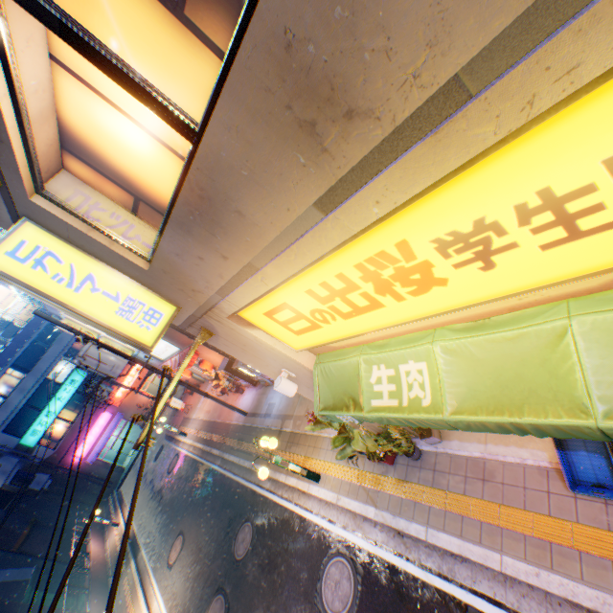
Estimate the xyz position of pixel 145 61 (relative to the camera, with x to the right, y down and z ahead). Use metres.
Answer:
(-1.39, -2.10, 2.63)

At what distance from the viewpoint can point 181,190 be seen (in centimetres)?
306

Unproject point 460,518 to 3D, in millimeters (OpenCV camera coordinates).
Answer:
(2841, 3921, 5664)

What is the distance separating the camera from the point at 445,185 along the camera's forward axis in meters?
2.11

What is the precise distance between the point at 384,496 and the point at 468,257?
6.66 metres

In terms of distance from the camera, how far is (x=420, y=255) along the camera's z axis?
271 cm

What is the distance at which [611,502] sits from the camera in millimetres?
4312

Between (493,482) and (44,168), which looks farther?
(493,482)

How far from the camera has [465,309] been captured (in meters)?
3.11

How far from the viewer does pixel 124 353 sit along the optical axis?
13.4 m

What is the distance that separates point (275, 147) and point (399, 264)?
151cm

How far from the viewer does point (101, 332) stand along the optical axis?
2345 cm

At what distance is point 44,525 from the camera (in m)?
26.3

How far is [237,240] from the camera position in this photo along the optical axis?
3.25 metres

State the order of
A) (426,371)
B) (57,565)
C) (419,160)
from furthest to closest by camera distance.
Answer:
(57,565) > (426,371) > (419,160)

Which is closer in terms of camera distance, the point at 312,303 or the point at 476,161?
the point at 476,161

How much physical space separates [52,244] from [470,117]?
559cm

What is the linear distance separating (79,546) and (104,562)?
83.0ft

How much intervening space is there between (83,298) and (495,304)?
555 centimetres

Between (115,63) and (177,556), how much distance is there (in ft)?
58.7

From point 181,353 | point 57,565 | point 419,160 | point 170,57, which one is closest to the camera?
point 419,160

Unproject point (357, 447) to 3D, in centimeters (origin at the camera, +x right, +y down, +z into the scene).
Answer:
(113, 311, 675)
